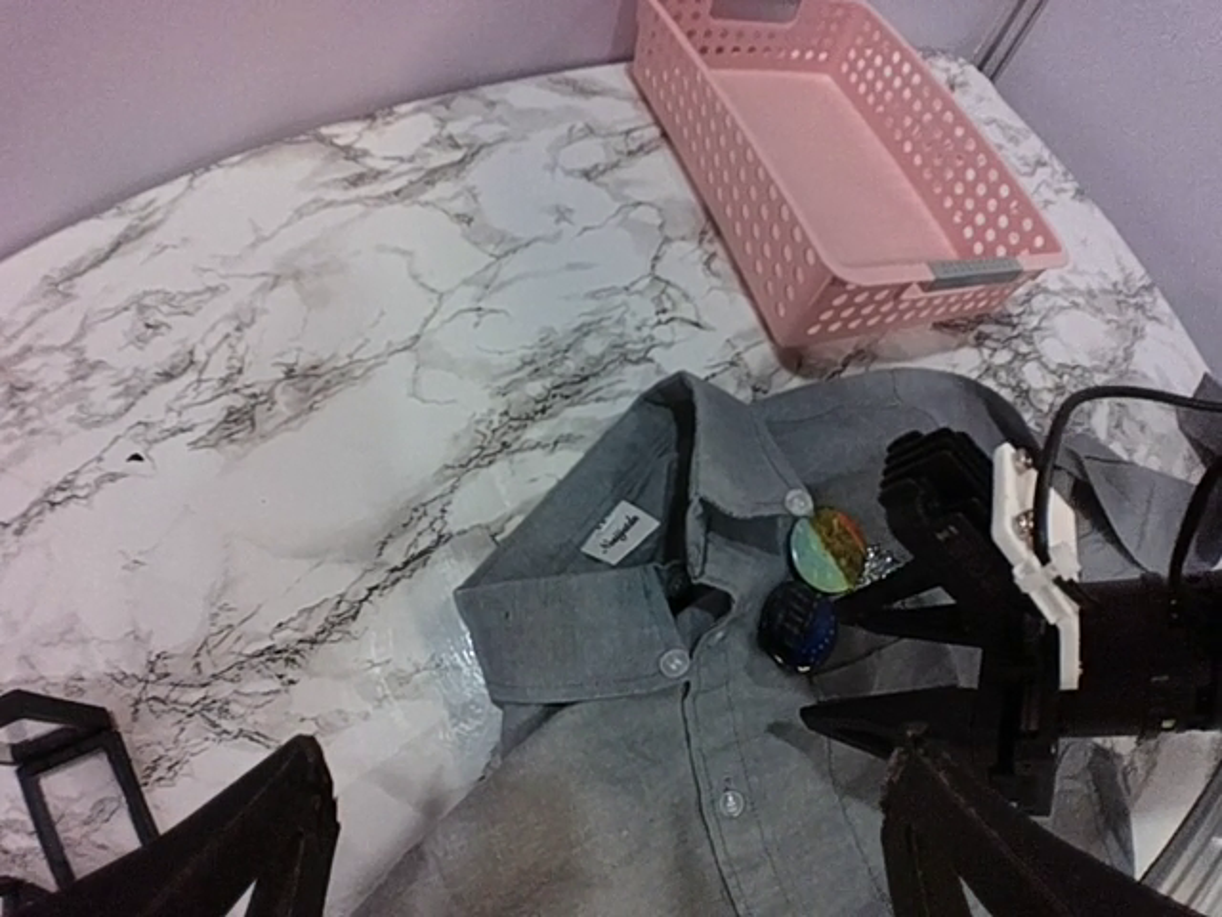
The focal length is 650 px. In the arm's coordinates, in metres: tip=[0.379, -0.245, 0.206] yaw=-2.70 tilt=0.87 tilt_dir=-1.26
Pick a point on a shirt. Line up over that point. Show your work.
Shirt: pixel (663, 784)
Spot straight below the gripper: (545, 750)
Gap right in the picture ≈ 0.050 m
Gap up in the picture ≈ -0.015 m
Picture right, in the arm's axes = (cos(yaw), sin(yaw)) = (cos(-2.70), sin(-2.70)) = (-0.904, -0.427)
Picture up, in the arm's axes = (-sin(yaw), cos(yaw)) = (0.427, -0.904)
Move = gap right · picture right + gap up · picture up = 0.050 · (-0.904, -0.427) + (-0.015) · (0.427, -0.904) = (-0.052, -0.008) m
Goal = tip + move = (0.379, -0.245) + (-0.052, -0.008) = (0.327, -0.253) m
Length of the move = √((-0.052)² + (-0.008)²) = 0.053 m
Lined up before the move (within 0.02 m)? 0.053 ≥ 0.02, so no
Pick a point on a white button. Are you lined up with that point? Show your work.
White button: pixel (673, 663)
Spot straight below the gripper: (545, 750)
Gap right in the picture ≈ 0.046 m
Gap up in the picture ≈ 0.034 m
Picture right, in the arm's axes = (cos(yaw), sin(yaw)) = (cos(-2.70), sin(-2.70)) = (-0.904, -0.427)
Picture up, in the arm's axes = (-sin(yaw), cos(yaw)) = (0.427, -0.904)
Move = gap right · picture right + gap up · picture up = 0.046 · (-0.904, -0.427) + 0.034 · (0.427, -0.904) = (-0.027, -0.050) m
Goal = tip + move = (0.379, -0.245) + (-0.027, -0.050) = (0.352, -0.295) m
Length of the move = √((-0.027)² + (-0.050)²) = 0.057 m
Lined up (within 0.02 m)? 0.057 ≥ 0.02, so no
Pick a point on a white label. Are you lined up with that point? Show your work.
White label: pixel (625, 526)
Spot straight below the gripper: (545, 750)
Gap right in the picture ≈ 0.038 m
Gap up in the picture ≈ 0.103 m
Picture right, in the arm's axes = (cos(yaw), sin(yaw)) = (cos(-2.70), sin(-2.70)) = (-0.904, -0.427)
Picture up, in the arm's axes = (-sin(yaw), cos(yaw)) = (0.427, -0.904)
Move = gap right · picture right + gap up · picture up = 0.038 · (-0.904, -0.427) + 0.103 · (0.427, -0.904) = (0.010, -0.109) m
Goal = tip + move = (0.379, -0.245) + (0.010, -0.109) = (0.389, -0.354) m
Length of the move = √(0.010² + (-0.109)²) = 0.109 m
Lined up (within 0.02 m)? 0.109 ≥ 0.02, so no
